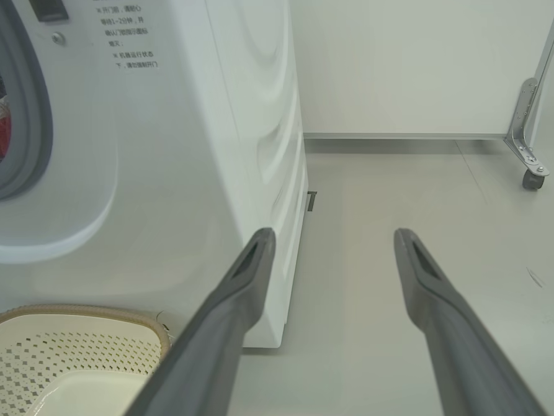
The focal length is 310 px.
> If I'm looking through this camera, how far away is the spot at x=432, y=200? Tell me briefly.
The depth of the spot at x=432, y=200 is 72 cm.
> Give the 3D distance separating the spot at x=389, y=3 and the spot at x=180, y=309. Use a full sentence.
The real-world distance between the spot at x=389, y=3 and the spot at x=180, y=309 is approximately 76 cm.
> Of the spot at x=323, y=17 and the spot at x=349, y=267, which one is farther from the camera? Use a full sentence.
Looking at the spot at x=349, y=267 and the spot at x=323, y=17, the one further back is the spot at x=323, y=17.
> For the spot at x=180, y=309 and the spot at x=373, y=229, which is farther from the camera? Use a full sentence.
Comparing how far the spot at x=180, y=309 and the spot at x=373, y=229 are from the camera, the farther is the spot at x=373, y=229.
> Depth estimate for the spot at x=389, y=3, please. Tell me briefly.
The depth of the spot at x=389, y=3 is 68 cm.
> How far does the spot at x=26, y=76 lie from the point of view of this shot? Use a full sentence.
In this image, the depth of the spot at x=26, y=76 is roughly 26 cm.
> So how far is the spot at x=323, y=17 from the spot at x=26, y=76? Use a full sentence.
Taking depth into account, the spot at x=323, y=17 and the spot at x=26, y=76 are 65 cm apart.
